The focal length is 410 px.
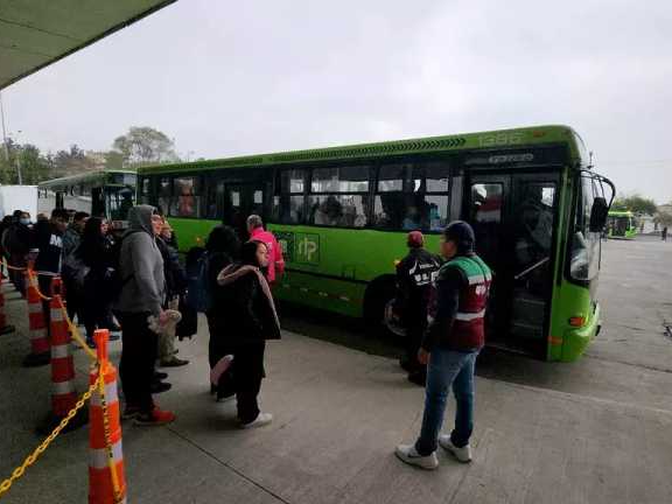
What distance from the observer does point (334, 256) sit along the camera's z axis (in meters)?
7.12

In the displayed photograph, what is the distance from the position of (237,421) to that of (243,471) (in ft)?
2.40

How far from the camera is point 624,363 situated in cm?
599

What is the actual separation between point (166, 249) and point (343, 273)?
11.0 ft

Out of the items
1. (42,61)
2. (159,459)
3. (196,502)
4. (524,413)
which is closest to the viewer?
(196,502)

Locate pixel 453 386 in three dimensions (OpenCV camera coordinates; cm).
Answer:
(88, 101, 309)

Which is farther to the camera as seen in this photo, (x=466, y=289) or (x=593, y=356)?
(x=593, y=356)

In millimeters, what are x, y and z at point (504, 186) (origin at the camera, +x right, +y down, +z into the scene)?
(2242, -878, 5427)

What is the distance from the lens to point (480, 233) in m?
5.64

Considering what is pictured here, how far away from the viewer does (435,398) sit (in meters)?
2.96

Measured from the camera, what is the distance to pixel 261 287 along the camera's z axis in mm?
3439

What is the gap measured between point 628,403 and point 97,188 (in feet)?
63.3

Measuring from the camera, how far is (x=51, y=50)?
7.18 metres

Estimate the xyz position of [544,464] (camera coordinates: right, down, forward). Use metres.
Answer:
(1.61, 1.64, 3.15)

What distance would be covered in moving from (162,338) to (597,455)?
15.0ft

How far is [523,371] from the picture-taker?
5.46 meters

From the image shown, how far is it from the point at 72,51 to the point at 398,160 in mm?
5866

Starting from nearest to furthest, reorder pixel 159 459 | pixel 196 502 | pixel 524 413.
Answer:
pixel 196 502 < pixel 159 459 < pixel 524 413

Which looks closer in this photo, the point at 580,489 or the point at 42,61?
the point at 580,489

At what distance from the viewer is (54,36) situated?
6565mm

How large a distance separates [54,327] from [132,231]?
0.98 metres

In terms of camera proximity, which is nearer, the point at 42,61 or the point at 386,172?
the point at 386,172

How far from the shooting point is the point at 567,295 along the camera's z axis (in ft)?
15.9
